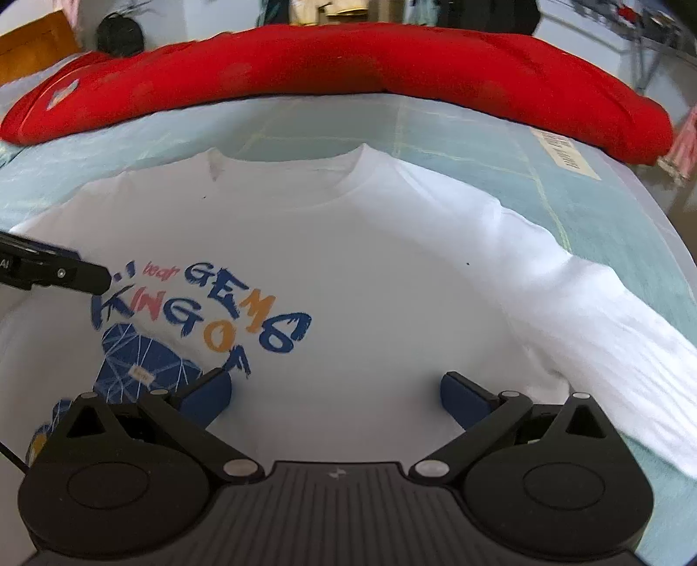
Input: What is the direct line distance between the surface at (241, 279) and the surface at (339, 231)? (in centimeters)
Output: 6.9 centimeters
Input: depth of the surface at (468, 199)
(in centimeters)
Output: Somewhere near 22.4 centimeters.
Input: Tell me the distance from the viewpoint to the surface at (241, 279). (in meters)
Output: Maybe 0.176 meters.
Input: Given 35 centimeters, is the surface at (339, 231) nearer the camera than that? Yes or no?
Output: yes
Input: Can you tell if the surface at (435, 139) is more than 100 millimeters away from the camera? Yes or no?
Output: yes
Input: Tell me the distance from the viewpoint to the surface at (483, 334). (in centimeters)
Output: The surface at (483, 334) sits about 15.5 centimeters away.
